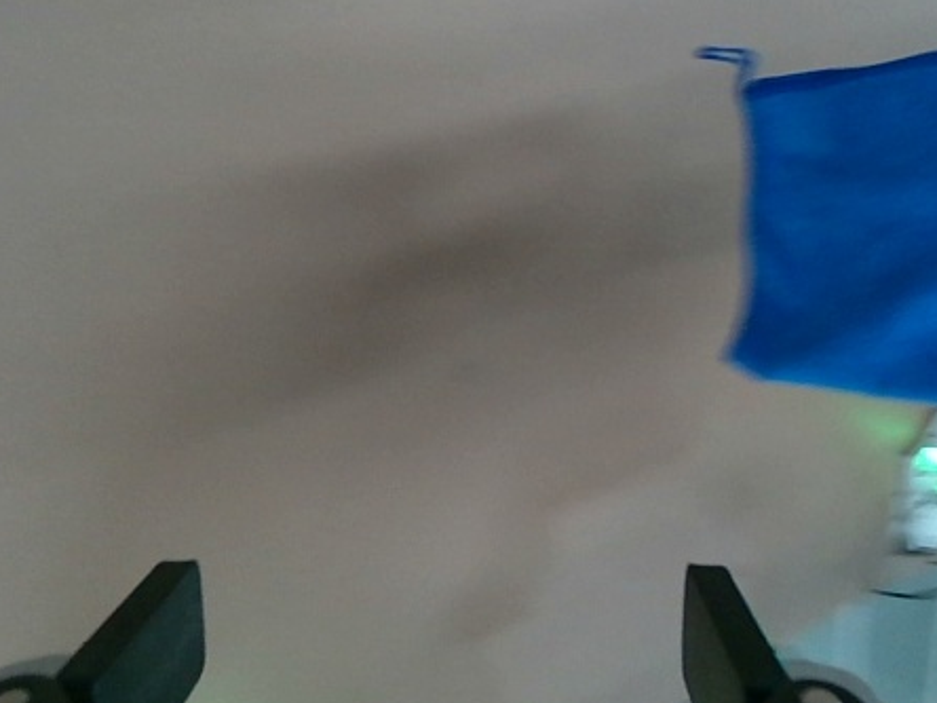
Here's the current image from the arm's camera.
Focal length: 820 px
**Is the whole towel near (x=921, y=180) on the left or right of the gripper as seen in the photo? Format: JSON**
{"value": "right"}

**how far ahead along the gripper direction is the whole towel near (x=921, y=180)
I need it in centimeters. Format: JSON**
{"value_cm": 26.7}

